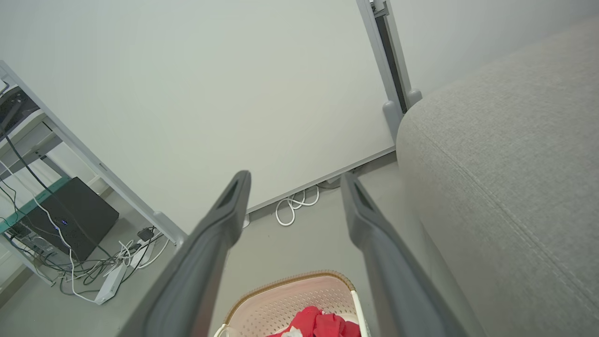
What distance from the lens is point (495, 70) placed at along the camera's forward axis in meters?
0.35

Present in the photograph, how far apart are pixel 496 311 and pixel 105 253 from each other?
6.348 ft

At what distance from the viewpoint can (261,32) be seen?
1.950 ft

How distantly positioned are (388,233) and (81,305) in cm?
165.7

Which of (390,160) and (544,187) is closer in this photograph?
(544,187)

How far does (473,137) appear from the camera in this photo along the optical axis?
0.914 ft

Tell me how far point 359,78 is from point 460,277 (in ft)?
1.78

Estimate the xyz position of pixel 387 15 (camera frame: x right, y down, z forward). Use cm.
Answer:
(23.3, -39.0, 57.8)

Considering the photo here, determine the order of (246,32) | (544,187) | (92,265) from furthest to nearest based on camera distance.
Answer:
(92,265) > (246,32) > (544,187)

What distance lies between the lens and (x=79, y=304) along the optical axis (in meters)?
1.10

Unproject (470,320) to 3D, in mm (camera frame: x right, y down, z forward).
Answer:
(315, 280, 397)

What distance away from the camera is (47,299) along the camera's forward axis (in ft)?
4.35

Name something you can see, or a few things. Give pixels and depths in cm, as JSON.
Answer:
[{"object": "black box", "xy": [70, 215], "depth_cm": 151.0}]

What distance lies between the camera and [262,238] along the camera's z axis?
85.3 centimetres

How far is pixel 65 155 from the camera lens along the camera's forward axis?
194.2 cm

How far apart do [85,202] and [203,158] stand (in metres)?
1.61

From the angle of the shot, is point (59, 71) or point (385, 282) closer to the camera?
point (385, 282)

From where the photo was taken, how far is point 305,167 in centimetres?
81.6
